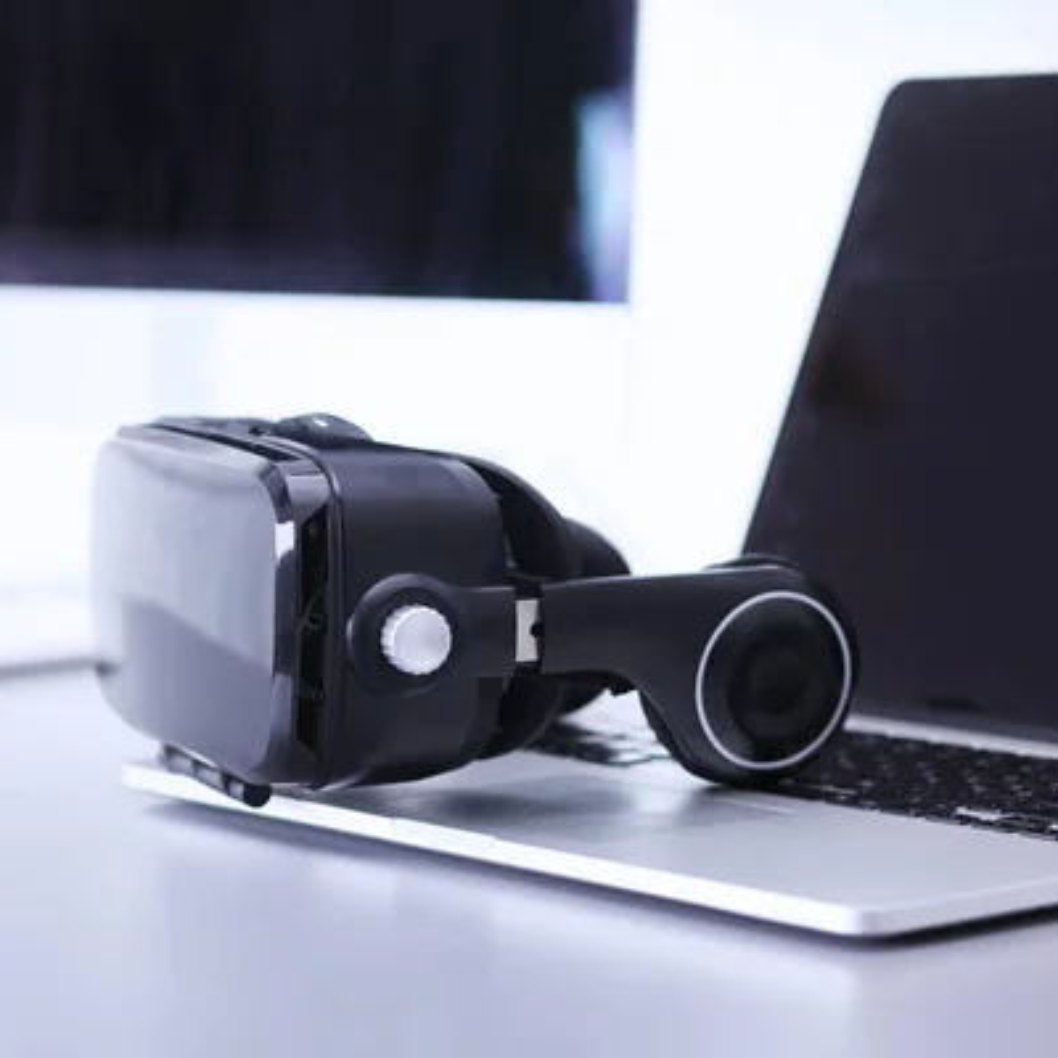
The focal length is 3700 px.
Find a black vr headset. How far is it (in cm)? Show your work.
Position in the image: (419, 617)
Opposite edges: (91, 569), (853, 681)
Span in pixels = sqrt((853 - 91)^2 + (681 - 569)^2) = 770 px
Actual span ≈ 27.0 cm
Distance = focal length * actual span / span in pixels = 3700 * 27.0 / 770 = 129.7 cm
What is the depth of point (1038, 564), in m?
1.51
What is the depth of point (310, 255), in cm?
165.7
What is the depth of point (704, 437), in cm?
181.4
